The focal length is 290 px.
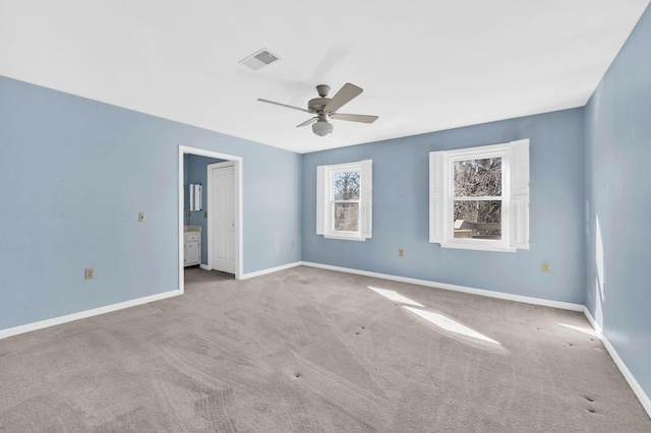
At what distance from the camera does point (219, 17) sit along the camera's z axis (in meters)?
1.89

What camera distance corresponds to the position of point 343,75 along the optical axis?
2656 mm

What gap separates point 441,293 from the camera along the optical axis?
4.20 m

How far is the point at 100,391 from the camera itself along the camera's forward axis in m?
1.91

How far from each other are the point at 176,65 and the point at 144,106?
4.25ft

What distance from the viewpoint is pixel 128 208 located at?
11.7 feet

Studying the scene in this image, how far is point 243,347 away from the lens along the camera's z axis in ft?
8.38

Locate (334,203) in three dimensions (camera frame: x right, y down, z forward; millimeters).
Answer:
(178, -261, 5895)

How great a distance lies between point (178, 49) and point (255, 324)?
2620 millimetres

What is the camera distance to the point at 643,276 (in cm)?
184

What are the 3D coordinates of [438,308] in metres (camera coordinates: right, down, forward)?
(1.40, 1.14, 3.54)

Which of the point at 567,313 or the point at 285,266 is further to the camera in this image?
the point at 285,266

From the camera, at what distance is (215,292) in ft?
13.9

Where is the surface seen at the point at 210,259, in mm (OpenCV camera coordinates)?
(-2356, 882, 5855)

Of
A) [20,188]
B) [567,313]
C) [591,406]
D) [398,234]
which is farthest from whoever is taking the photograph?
[398,234]

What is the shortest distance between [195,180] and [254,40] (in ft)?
15.5

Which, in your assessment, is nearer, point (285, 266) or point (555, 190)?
point (555, 190)

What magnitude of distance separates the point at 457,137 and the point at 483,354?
10.1 ft

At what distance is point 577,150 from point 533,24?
227 cm

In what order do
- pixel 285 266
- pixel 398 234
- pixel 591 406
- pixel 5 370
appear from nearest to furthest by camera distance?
pixel 591 406 → pixel 5 370 → pixel 398 234 → pixel 285 266

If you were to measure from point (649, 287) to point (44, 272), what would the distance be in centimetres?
498

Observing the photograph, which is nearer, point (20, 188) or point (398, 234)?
point (20, 188)

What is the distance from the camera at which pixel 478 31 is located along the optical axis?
203 cm
